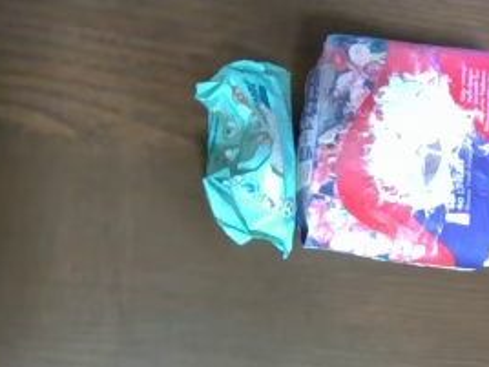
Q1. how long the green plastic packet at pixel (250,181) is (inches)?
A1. 4.2 in.

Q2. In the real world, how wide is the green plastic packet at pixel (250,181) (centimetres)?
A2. 5.2 cm.

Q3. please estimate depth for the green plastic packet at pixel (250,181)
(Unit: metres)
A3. 0.346 m.

